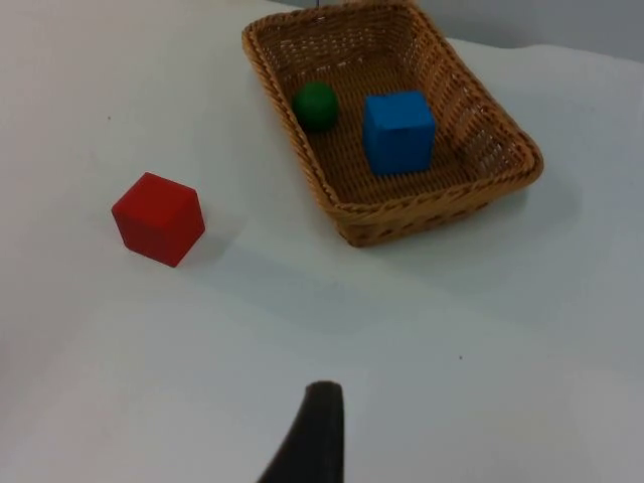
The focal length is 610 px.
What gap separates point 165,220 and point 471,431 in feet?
0.880

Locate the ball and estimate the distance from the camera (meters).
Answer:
(316, 105), 0.563 meters

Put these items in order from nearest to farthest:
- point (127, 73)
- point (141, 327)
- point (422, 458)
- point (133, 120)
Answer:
point (422, 458) → point (141, 327) → point (133, 120) → point (127, 73)

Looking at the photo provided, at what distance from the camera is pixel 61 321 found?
468mm

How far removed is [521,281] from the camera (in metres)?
0.492

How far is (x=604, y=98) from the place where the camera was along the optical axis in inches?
25.37

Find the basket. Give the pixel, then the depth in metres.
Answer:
(403, 216), 0.456 metres

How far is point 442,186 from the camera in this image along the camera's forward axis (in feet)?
1.783

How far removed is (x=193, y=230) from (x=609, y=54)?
509 mm

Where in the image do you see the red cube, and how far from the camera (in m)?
(157, 216), 0.471 m

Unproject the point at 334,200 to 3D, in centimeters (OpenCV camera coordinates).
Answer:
(1.0, -4.4, 45.7)

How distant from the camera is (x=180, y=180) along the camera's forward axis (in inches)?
22.28

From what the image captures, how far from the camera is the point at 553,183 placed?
0.562 m

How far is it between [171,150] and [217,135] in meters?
0.048

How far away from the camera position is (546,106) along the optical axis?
2.086 ft

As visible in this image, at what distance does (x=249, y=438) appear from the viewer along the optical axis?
16.11 inches

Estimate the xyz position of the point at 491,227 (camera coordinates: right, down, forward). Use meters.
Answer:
(0.147, -0.027, 0.528)

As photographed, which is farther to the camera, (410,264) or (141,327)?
(410,264)

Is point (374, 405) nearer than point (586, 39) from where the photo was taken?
Yes

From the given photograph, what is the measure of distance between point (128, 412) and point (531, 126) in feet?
1.503

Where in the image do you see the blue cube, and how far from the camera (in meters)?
(397, 131), 0.510 meters
